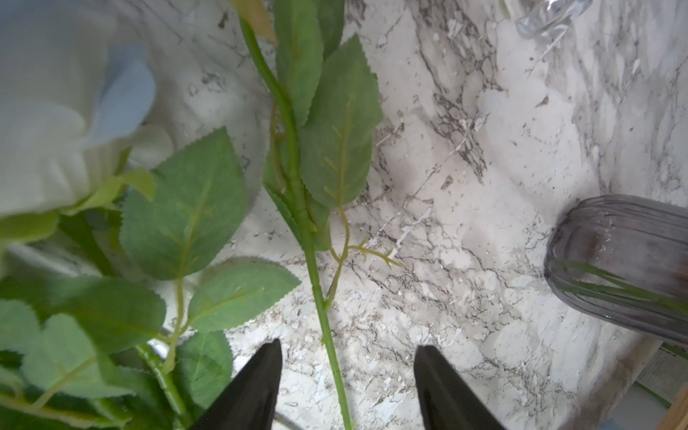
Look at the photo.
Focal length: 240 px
Query: Break down the path from the hand to the broad green leaf near (177, 229) into its three gripper-frame parts.
Result: 64 mm to the left, then 44 mm up, then 17 mm forward.
Query: Give the horizontal offset in the image from the fingertips to the thin green stem near (295, 182).
Result: 23 mm to the left.
Query: depth from camera for the thin green stem near (295, 182)
Result: Around 106 mm.
Query: Teleop question: on the wrist feed, do I drive up or down to aim at the thin green stem near (295, 182)?
Result: Up.
